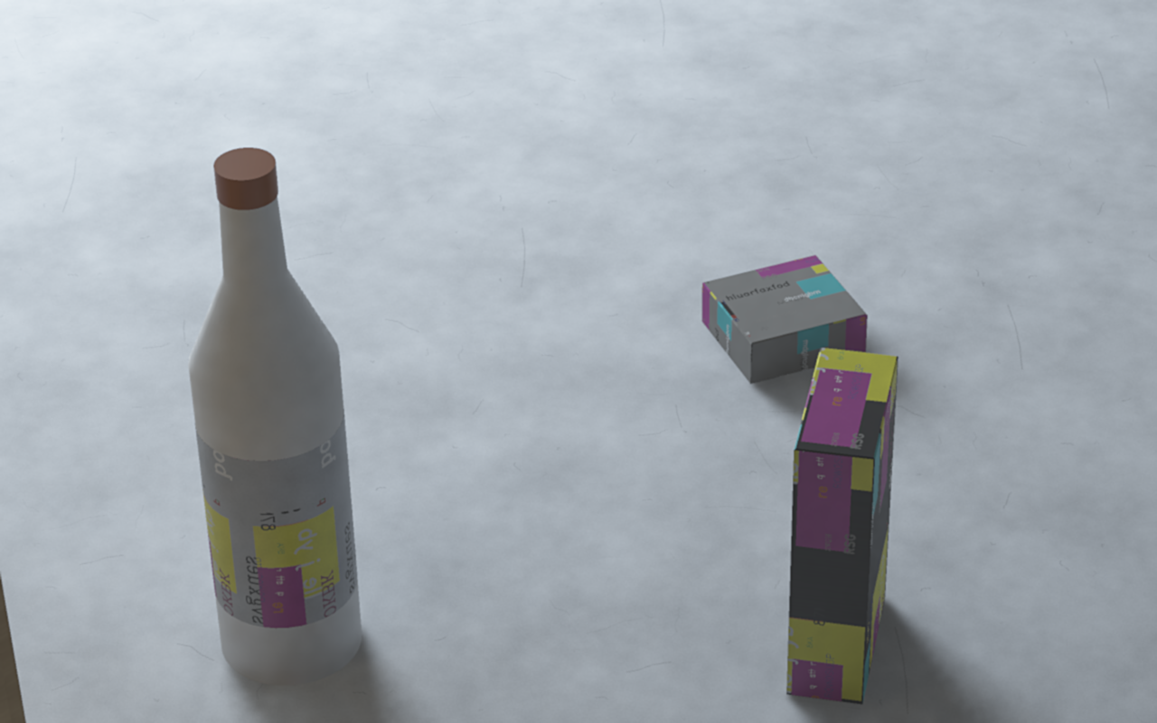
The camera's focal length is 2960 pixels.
Could you estimate how far the box located at (841, 524) is from the camera? Give it in m. Reply in plain English. As far as I can tell, the box located at (841, 524) is 1.5 meters from the camera.
Is the camera more than 2.7 meters away from the bottle located at (272, 449)? No
camera to the spot at (875, 580) distance pls
Give it in m. Reply in plain English. The spot at (875, 580) appears at a camera distance of 1.5 meters.
farther from camera: the spot at (843, 630) or the spot at (759, 317)? Reply in plain English. Of the spot at (843, 630) and the spot at (759, 317), the more remote from the camera is the spot at (759, 317).
Relative to the camera, is the spot at (141, 171) farther off than the spot at (1152, 468)? Yes
Estimate the distance that separates the box located at (841, 524) and the bottle located at (272, 449). Give it in m. Reply in plain English. Between the box located at (841, 524) and the bottle located at (272, 449), the distance is 0.3 meters.
Estimate the distance between the camera and the spot at (349, 510). Give it in m. Reply in plain English. The range from the camera to the spot at (349, 510) is 1.5 meters.
